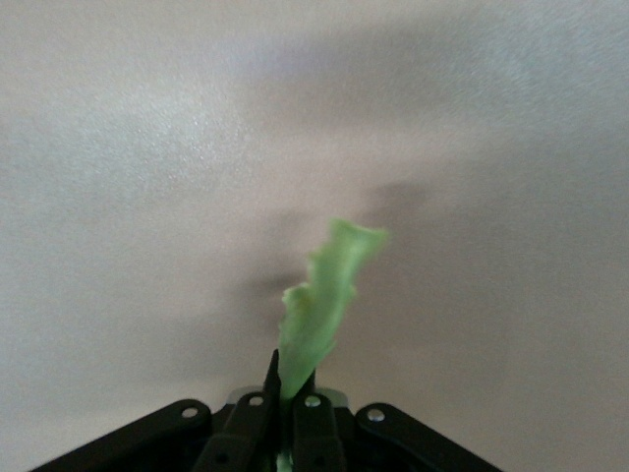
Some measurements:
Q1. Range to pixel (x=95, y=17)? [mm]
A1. 135 millimeters

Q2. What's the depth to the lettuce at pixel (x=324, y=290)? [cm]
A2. 15.9 centimeters

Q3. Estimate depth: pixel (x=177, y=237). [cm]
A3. 16.3 centimeters

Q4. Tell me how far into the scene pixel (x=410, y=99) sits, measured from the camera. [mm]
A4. 143 millimeters

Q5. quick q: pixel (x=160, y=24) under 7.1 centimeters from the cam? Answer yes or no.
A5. no

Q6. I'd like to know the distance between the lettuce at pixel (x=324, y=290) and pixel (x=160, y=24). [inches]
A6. 4.6 inches

